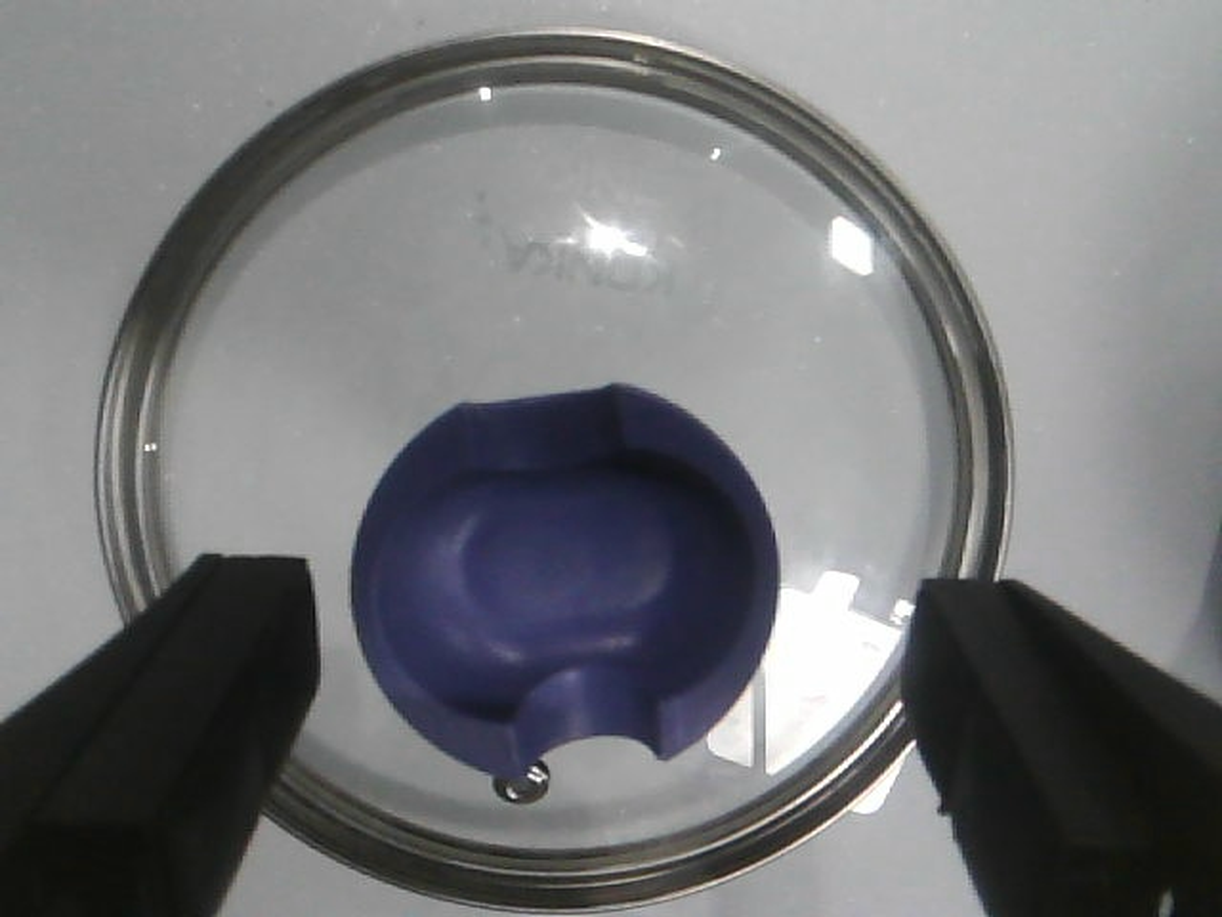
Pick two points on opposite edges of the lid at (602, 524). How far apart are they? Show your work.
Real size ≈ 17.9 cm
Endpoints: (296, 110), (824, 824)
Size in the image = sqrt((824 - 296)^2 + (824 - 110)^2) = 888 px
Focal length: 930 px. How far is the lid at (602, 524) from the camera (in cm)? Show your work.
Depth = focal length * real size / size in the image = 930 * 17.9 / 888 = 18.7 cm
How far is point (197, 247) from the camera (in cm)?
18.2
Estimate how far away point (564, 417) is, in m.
0.135
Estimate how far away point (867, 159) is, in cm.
18.3
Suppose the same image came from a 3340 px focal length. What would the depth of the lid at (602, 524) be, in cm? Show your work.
Depth = focal length * real size / size in the image = 3340 * 17.9 / 888 = 67.3 cm
